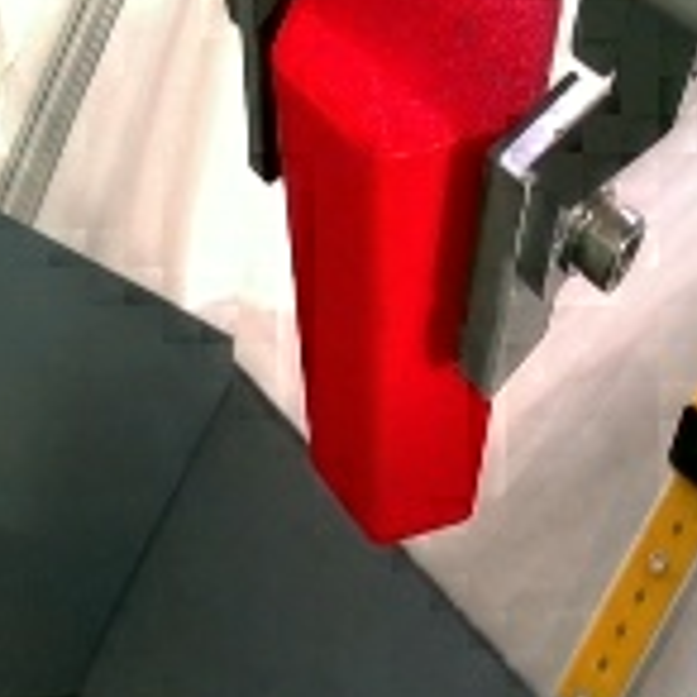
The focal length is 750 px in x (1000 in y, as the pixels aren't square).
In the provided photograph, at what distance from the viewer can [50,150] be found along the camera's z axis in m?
0.927

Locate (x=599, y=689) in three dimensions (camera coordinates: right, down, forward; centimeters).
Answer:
(15.8, 16.2, 46.7)

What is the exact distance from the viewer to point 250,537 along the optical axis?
49.2 cm

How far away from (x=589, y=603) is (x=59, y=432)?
0.363m

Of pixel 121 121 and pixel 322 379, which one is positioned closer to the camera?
pixel 322 379

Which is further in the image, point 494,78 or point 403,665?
point 403,665

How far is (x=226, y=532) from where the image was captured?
493mm

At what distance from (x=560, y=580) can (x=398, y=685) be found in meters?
0.161

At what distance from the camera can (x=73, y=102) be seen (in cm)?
93.1

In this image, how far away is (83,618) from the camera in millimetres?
435

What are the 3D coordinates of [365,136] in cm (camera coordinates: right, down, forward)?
(0.2, -2.4, 11.3)

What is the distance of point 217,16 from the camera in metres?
0.852

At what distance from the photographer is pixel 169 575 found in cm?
47.2

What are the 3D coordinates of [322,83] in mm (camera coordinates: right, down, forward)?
(-4, -31, 120)

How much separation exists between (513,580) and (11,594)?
0.340 metres

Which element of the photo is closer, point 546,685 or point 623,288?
point 546,685

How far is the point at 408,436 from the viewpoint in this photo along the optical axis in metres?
0.151

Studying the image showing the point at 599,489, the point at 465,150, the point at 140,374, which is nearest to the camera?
the point at 465,150

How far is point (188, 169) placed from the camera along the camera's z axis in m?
0.830

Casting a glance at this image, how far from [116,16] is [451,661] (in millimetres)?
751

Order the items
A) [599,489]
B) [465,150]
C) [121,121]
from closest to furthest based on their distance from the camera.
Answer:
[465,150], [599,489], [121,121]

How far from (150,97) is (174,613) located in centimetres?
56.0

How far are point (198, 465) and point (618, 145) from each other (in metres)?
0.454
